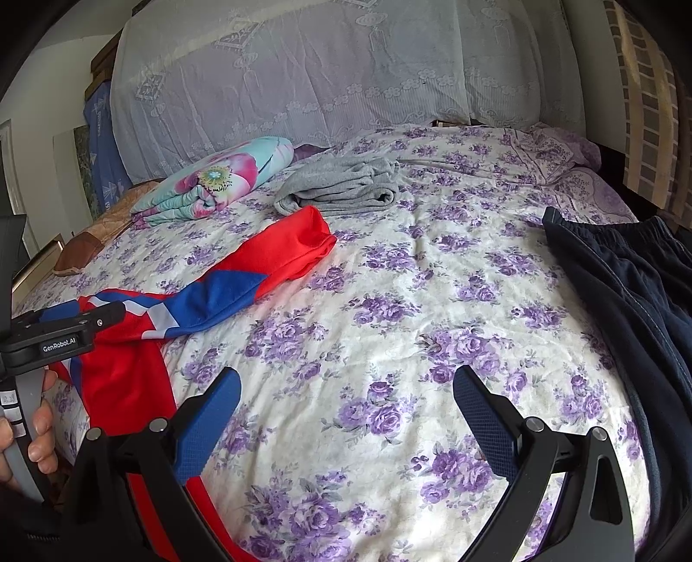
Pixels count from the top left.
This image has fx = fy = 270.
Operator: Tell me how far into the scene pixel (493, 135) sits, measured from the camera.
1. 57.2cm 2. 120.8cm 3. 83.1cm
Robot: 1
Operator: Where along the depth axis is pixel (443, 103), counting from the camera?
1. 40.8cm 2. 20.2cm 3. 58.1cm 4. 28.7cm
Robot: 3
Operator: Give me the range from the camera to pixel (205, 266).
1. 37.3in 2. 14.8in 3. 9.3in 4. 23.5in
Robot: 2
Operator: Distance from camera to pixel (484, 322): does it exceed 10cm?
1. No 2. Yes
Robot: 2
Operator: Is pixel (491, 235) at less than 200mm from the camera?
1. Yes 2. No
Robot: 2
